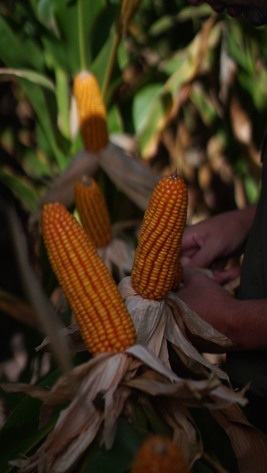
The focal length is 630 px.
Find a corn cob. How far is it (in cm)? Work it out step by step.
Position in the image: (86, 283)
Endpoints: (47, 204), (118, 350)
Span in the image = √((118 - 47)² + (350 - 204)²) = 162 px
True span ≈ 17.4 cm
Distance = focal length · true span / span in the image = 630 · 17.4 / 162 = 67.7 cm
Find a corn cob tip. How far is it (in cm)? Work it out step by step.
Position in the image: (91, 111)
Endpoints: (83, 70), (97, 151)
Span in the image = √((97 - 83)² + (151 - 70)²) = 82 px
True span ≈ 14.5 cm
Distance = focal length · true span / span in the image = 630 · 14.5 / 82 = 111.4 cm
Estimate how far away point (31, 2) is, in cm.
117.9
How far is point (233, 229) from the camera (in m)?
0.917
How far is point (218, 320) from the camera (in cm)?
74.5
